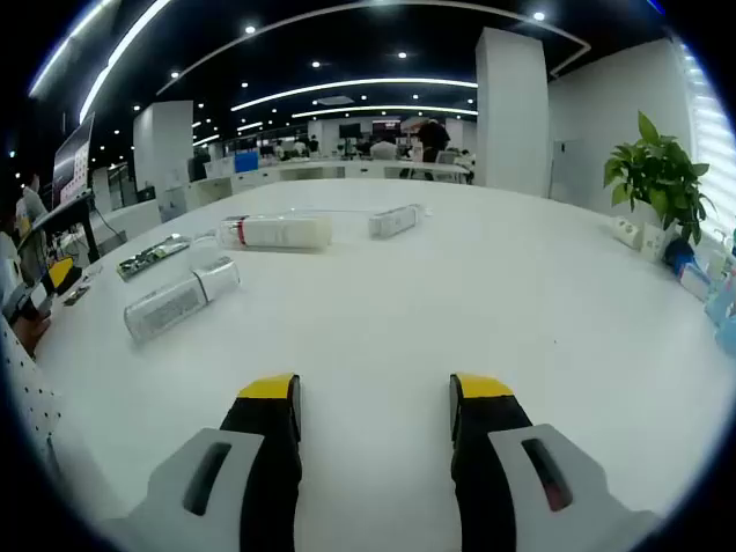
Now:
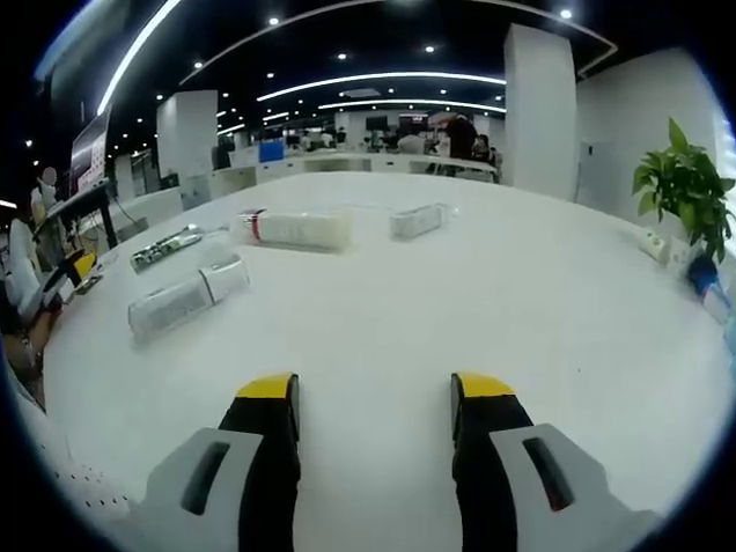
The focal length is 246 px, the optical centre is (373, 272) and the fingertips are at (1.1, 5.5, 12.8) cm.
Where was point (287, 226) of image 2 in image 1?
[272, 229]
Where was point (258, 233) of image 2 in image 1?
[244, 238]
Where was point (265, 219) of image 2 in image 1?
[250, 224]
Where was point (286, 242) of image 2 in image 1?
[271, 245]
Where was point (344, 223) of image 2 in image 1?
[326, 225]
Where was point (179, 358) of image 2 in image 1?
[177, 359]
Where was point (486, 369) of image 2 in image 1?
[482, 370]
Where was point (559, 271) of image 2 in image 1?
[535, 265]
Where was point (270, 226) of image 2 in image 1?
[255, 230]
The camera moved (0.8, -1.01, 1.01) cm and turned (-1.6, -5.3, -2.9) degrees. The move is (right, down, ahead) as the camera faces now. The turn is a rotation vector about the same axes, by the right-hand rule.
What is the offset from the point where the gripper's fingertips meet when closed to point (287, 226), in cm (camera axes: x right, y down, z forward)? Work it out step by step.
In image 1: (272, 229)
Lens distortion: too large to triangulate
Estimated depth: about 28.1 cm
Right of the camera: about -10.5 cm
Down from the camera: about -5.6 cm
From the fingertips = (right, down, depth) - fingertips = (-10.5, -5.6, 28.1) - (1.1, 5.5, 12.8) = (-11.6, -11.1, 15.3) cm
Between the fingers? no
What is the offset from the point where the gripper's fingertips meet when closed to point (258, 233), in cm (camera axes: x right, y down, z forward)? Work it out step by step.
In image 1: (244, 238)
Lens distortion: too large to triangulate
Estimated depth: about 29.9 cm
Right of the camera: about -15.4 cm
Down from the camera: about -5.3 cm
From the fingertips = (right, down, depth) - fingertips = (-15.4, -5.3, 29.9) - (1.1, 5.5, 12.8) = (-16.5, -10.8, 17.1) cm
Between the fingers? no
